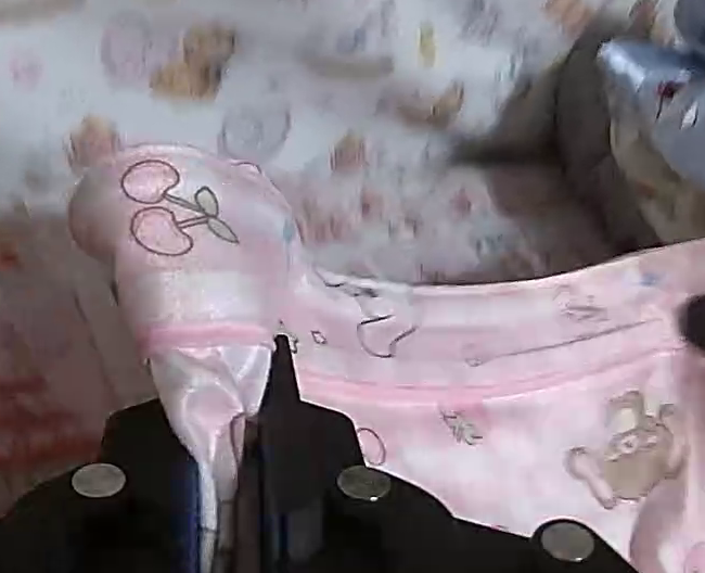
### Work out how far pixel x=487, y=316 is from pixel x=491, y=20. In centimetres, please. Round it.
19 centimetres.

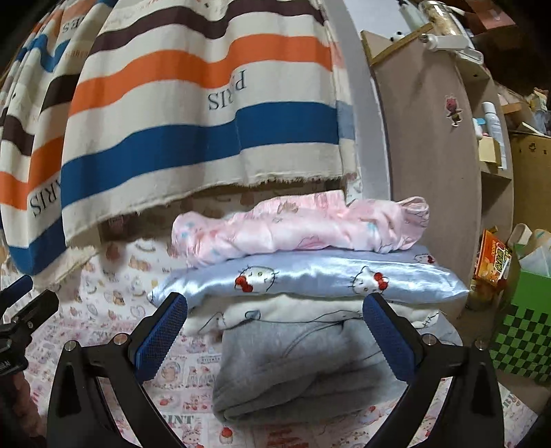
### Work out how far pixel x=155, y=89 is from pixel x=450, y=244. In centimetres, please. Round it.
50 centimetres.

